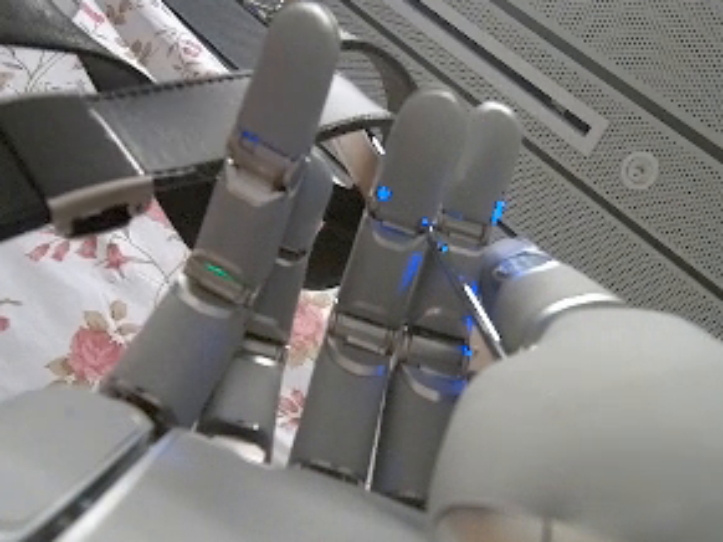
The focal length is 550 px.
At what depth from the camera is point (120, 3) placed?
889 millimetres

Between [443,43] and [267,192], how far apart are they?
4.615 ft

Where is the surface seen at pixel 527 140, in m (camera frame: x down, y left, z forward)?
(-0.275, -0.390, 1.346)

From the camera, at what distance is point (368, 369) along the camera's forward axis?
0.127 meters

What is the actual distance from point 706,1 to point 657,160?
0.866 ft

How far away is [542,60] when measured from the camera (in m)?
1.274

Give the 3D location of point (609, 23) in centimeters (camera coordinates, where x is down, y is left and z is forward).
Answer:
(-44.6, -49.3, 116.9)

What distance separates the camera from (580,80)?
123.5cm

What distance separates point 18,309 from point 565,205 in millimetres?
1161

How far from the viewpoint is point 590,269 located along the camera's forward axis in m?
1.334

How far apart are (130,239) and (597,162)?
1.032 metres

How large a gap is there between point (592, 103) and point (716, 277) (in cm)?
42.4

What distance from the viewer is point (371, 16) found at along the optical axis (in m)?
1.520

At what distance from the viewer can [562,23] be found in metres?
1.226

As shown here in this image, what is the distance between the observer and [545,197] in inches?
53.61

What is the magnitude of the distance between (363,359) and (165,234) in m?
0.531

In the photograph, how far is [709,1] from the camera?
105.6cm

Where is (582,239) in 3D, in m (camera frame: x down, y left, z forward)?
(-0.061, -0.521, 1.329)
